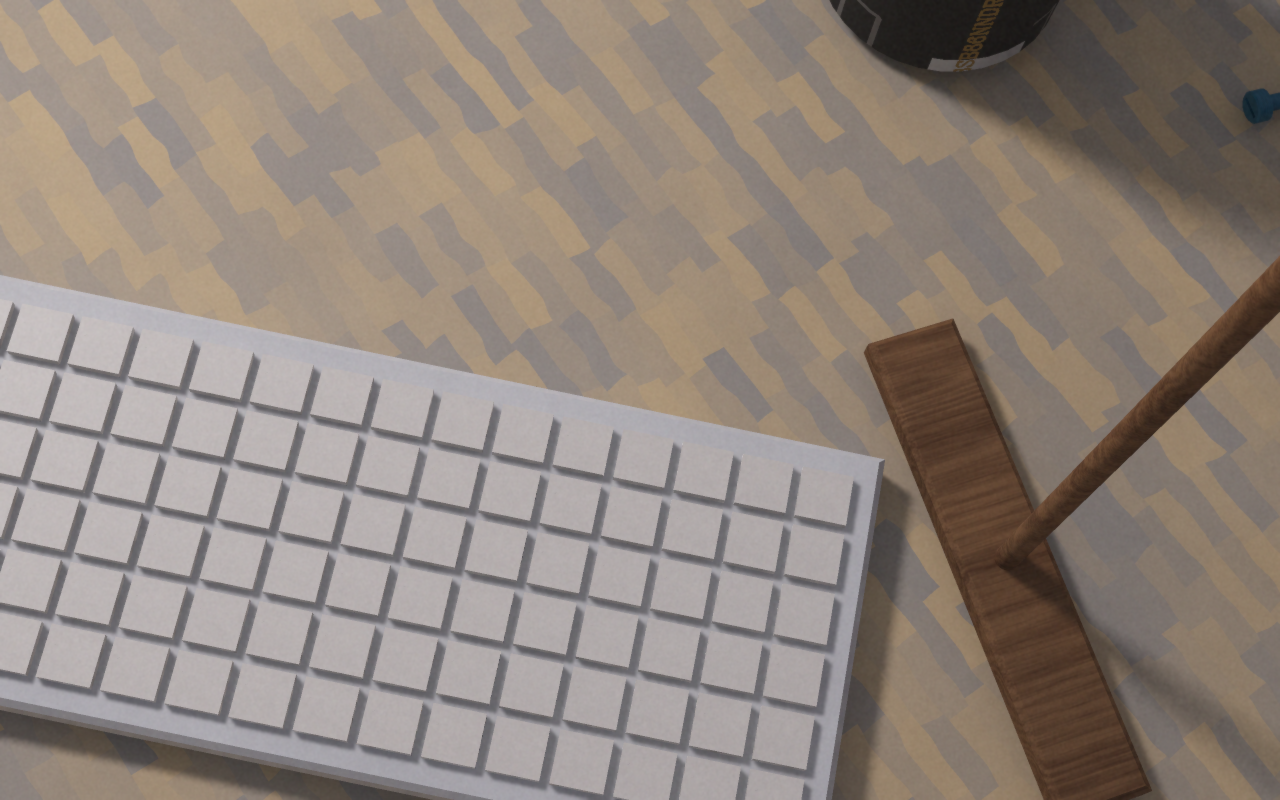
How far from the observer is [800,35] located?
66.0 cm

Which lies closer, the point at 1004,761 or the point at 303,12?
the point at 1004,761

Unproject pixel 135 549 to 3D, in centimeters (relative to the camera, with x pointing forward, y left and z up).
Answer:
(56.9, 15.1, -4.5)

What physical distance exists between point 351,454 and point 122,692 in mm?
97

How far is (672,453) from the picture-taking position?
591mm

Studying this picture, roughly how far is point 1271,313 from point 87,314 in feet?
1.192

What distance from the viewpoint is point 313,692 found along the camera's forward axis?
1.822 feet

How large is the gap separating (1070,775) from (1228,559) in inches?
3.69

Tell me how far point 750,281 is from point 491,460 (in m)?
0.109

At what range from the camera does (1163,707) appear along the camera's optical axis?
590 millimetres

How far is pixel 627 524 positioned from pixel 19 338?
195 mm

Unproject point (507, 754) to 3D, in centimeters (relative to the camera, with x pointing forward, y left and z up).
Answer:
(55.3, 3.9, -10.3)

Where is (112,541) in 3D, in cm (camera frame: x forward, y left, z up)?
(56.6, 15.7, -4.2)

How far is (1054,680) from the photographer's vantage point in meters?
0.578

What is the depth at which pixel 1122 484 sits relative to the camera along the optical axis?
24.16 inches

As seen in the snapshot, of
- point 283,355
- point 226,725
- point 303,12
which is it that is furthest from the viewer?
point 303,12

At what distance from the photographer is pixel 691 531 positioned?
580mm

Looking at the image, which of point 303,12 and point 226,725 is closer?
point 226,725

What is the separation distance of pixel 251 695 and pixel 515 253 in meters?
0.168

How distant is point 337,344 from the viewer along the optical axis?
0.610 metres

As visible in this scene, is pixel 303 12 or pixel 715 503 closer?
pixel 715 503

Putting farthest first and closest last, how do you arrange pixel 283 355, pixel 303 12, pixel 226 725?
pixel 303 12
pixel 283 355
pixel 226 725

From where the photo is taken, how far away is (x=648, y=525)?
0.580m
